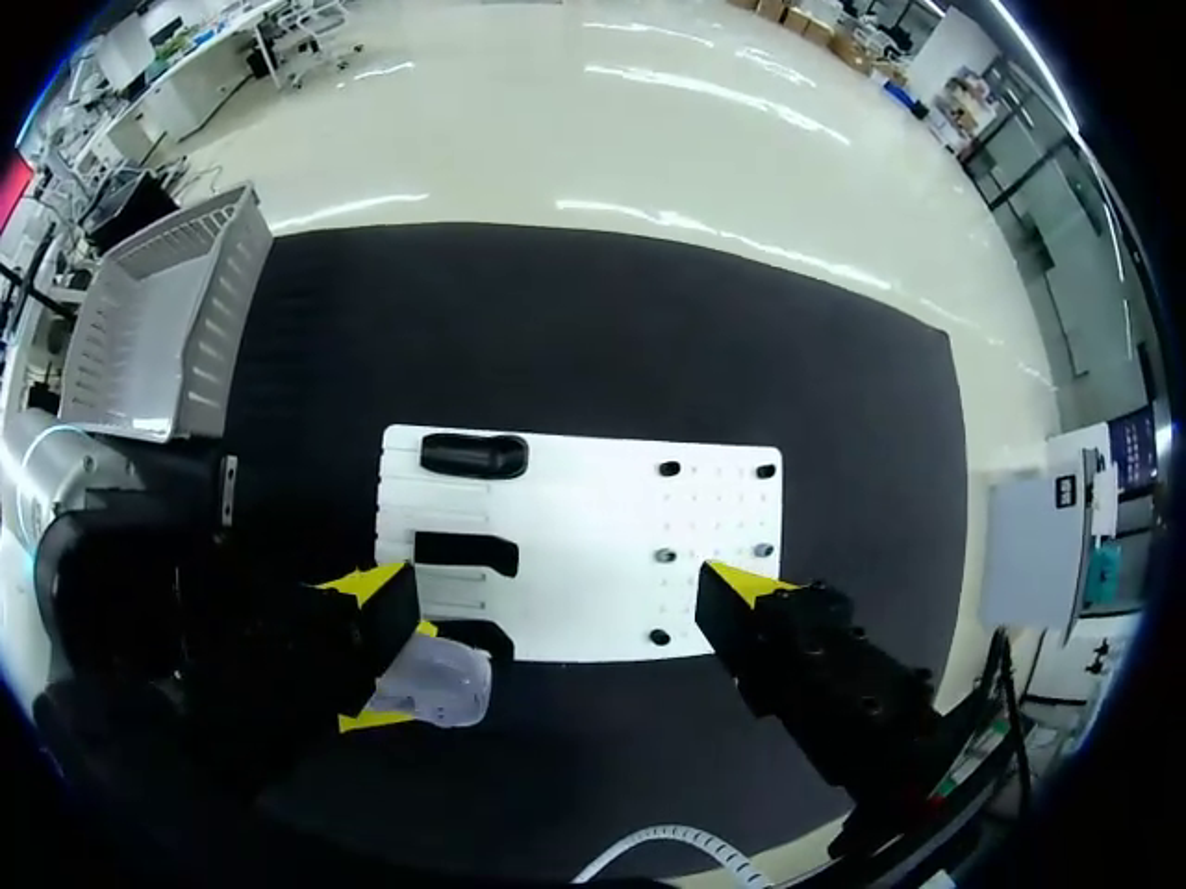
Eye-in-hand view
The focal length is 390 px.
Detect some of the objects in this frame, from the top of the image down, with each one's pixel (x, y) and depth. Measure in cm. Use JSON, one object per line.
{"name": "black tool handle", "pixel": [458, 454], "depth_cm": 22.9}
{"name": "white pegboard", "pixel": [614, 538], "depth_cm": 25.4}

